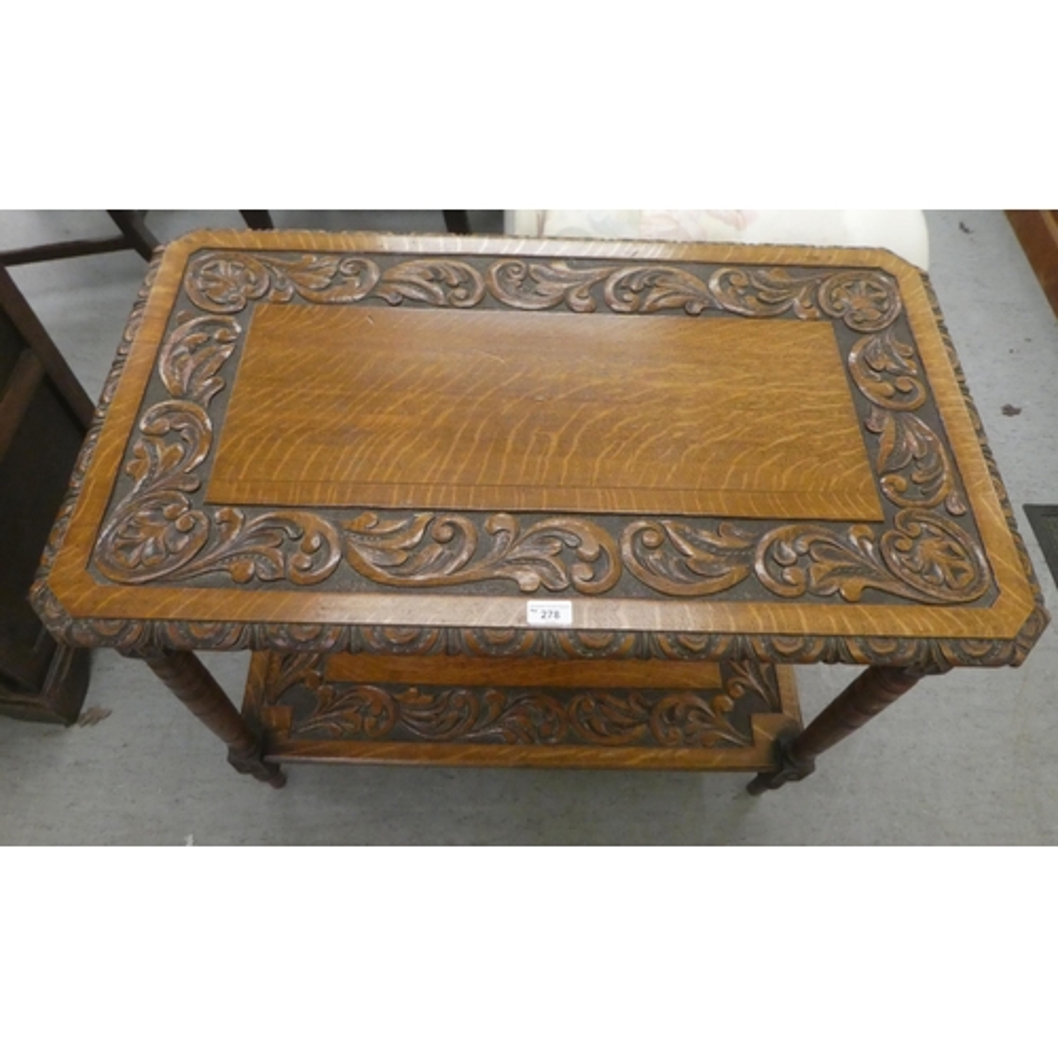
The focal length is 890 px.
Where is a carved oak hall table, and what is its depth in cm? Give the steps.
Position in the image: (534, 502)
Endpoints: (77, 485), (1008, 511)
Span in pixels = √((1008 − 77)² + (511 − 485)²) = 931 px
Real span ≈ 86.8 cm
Distance from the camera = focal length × real span ÷ span in pixels = 890 × 86.8 ÷ 931 = 83.0 cm
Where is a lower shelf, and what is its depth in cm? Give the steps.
Position in the image: (519, 712)
Endpoints: (244, 707), (798, 716)
Span in pixels = √((798 − 244)² + (716 − 707)²) = 554 px
Real span ≈ 64.1 cm
Distance from the camera = focal length × real span ÷ span in pixels = 890 × 64.1 ÷ 554 = 103.0 cm
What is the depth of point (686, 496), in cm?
80.3
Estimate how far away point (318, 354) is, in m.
0.87
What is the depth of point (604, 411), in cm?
85.0
